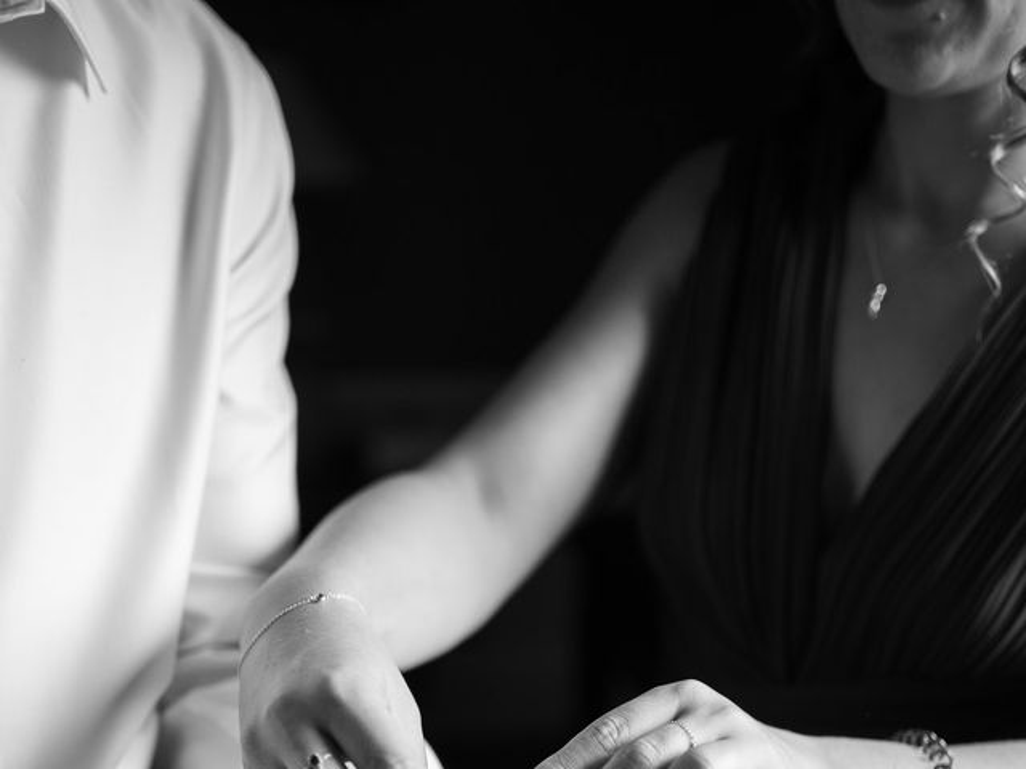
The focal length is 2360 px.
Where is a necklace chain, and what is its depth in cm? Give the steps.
Position in the image: (874, 269)
Edge pixels: (869, 212), (877, 316)
Size in pixels = sqrt((877 - 869)^2 + (316 - 212)^2) = 104 px
True size: about 6.0 cm
Distance = focal length * true size / size in pixels = 2360 * 6.0 / 104 = 136.2 cm
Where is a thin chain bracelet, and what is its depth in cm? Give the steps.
Position in the image: (292, 609)
Edge pixels: (239, 657), (347, 593)
Size in pixels = sqrt((347 - 239)^2 + (657 - 593)^2) = 126 px
True size: about 6.0 cm
Distance = focal length * true size / size in pixels = 2360 * 6.0 / 126 = 112.4 cm
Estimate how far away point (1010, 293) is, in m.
1.297
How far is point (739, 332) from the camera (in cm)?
137.4
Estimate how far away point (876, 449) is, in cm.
132.7
